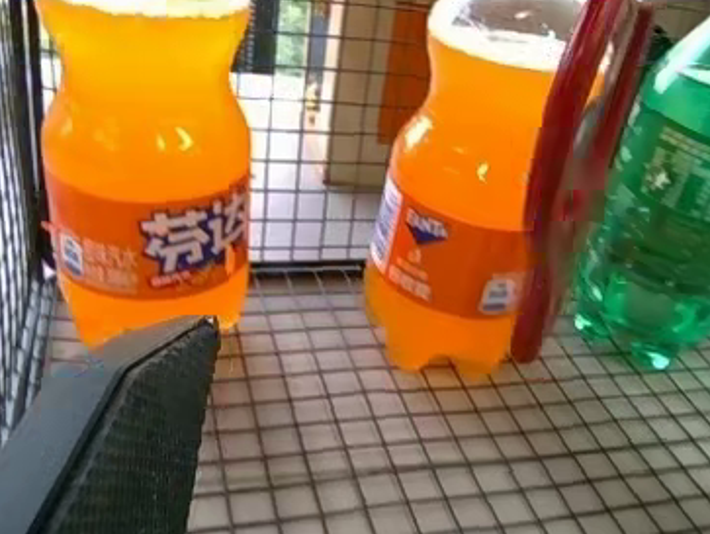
Query: What depth does the camera see the spot at (204, 53) at?
1: 22.3 centimetres
2: 11.9 centimetres
Result: 1
Query: am i right that the spot at (225, 40) is further from camera than the spot at (249, 327)
1: No
2: Yes
Result: 1
Query: How far does the camera sit from the spot at (114, 75)?
1: 85.8 centimetres
2: 170.8 centimetres
3: 43.1 centimetres
4: 21.7 centimetres
Result: 4
Query: If I'm looking through this camera, how far away is the spot at (497, 511)?
1: 23.2 centimetres
2: 14.0 centimetres
3: 8.4 centimetres
Result: 1
Query: depth of the spot at (345, 497)
1: 99.1 centimetres
2: 11.0 centimetres
3: 23.0 centimetres
4: 47.7 centimetres
Result: 3
Query: How much distance separates the camera from the spot at (94, 137)?
1: 9.6 centimetres
2: 14.7 centimetres
3: 22.4 centimetres
4: 34.1 centimetres
Result: 3
Query: Find the distance between the spot at (345, 497) and the spot at (94, 137).
1: 12.6 centimetres
2: 27.2 centimetres
Result: 1
